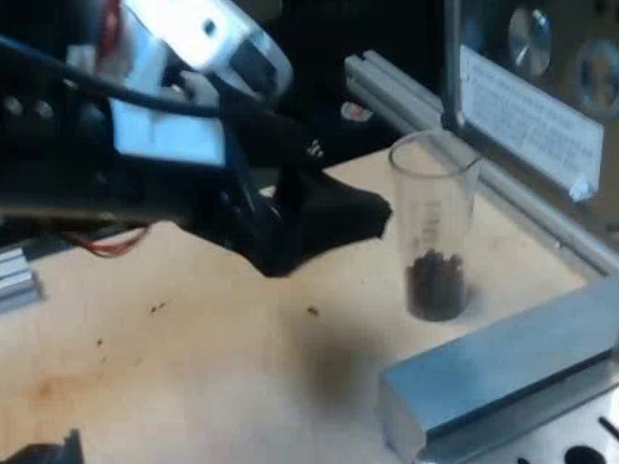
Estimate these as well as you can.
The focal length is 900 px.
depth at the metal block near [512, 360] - 18.4 in
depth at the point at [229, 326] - 23.4 in
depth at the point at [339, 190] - 17.4 in
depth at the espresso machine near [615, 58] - 9.1 in
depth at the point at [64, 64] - 14.1 in
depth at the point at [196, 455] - 19.9 in
